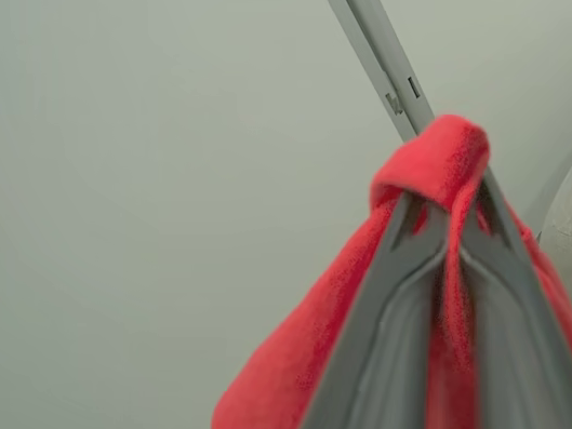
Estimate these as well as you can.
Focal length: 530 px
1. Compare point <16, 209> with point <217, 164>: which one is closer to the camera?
point <16, 209>
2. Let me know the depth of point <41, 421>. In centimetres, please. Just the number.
58.8
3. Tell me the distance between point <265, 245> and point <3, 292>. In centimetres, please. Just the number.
25.7
